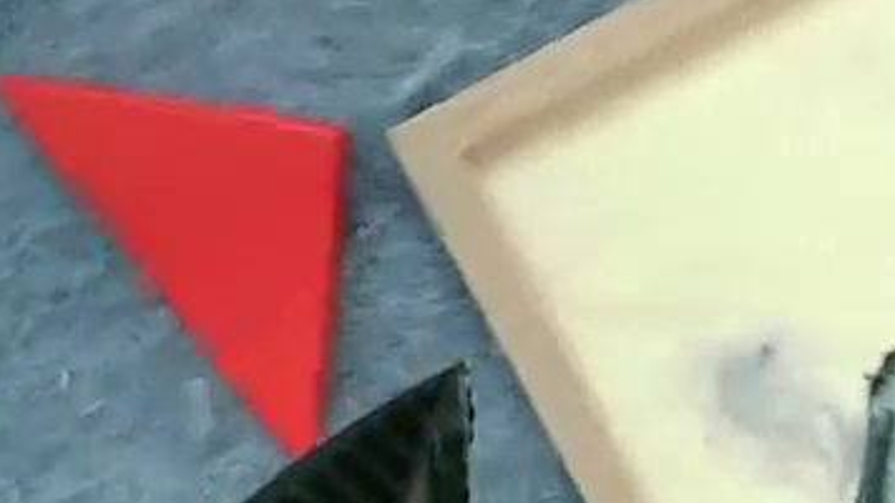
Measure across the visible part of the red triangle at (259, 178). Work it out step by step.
Real size: about 4.5 cm
Edges: (146, 270), (326, 124)
Size in the image = sqrt((326 - 146)^2 + (270 - 124)^2) = 232 px
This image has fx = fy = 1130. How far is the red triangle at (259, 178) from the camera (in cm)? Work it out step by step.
Depth = focal length * real size / size in the image = 1130 * 4.5 / 232 = 21.9 cm
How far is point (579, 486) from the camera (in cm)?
21.2
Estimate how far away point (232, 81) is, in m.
0.214
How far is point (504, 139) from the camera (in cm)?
20.7
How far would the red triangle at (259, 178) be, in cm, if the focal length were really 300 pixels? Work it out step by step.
Depth = focal length * real size / size in the image = 300 * 4.5 / 232 = 5.8 cm
